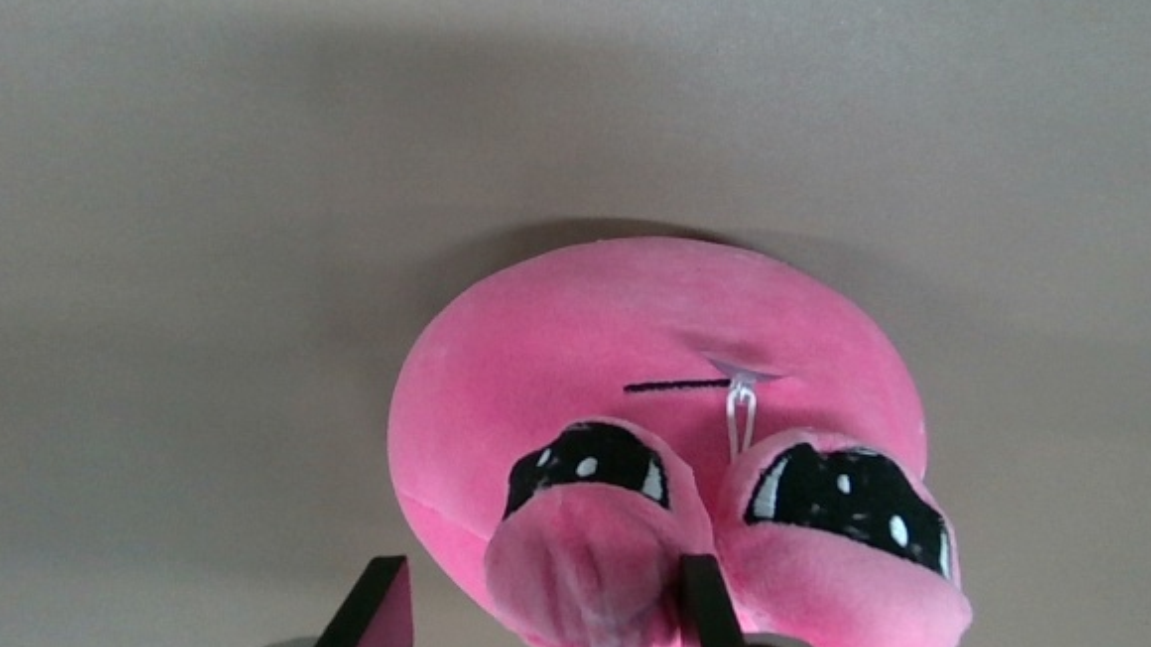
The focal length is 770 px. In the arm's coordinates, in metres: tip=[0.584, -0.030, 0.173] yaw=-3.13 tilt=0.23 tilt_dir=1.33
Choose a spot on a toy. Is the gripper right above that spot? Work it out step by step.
Toy: at (596, 457)
Where the gripper would land: (543, 590)
Offset right in the picture ≈ 0.011 m
Offset up in the picture ≈ 0.019 m
Picture right, in the arm's axes = (cos(yaw), sin(yaw)) = (cos(-3.13), sin(-3.13)) = (-1.000, -0.012)
Picture up, in the arm's axes = (-sin(yaw), cos(yaw)) = (0.012, -1.000)
Move = offset right × picture right + offset up × picture up = 0.011 × (-1.000, -0.012) + 0.019 × (0.012, -1.000) = (-0.011, -0.019) m
New position = tip + move = (0.584, -0.030) + (-0.011, -0.019) = (0.573, -0.049) m
Distance to move = √((-0.011)² + (-0.019)²) = 0.022 m
Lined up (within 0.02 m)? 0.022 ≥ 0.02, so no
